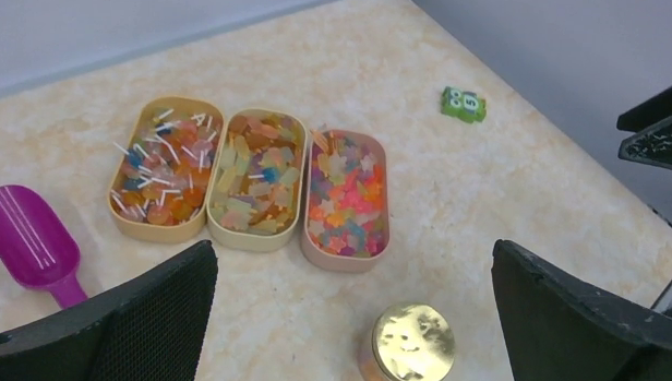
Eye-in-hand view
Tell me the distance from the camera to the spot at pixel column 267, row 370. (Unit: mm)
Depth: 476 mm.

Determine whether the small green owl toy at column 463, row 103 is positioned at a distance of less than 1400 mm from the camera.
yes

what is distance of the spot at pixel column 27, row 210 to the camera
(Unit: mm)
About 461 mm.

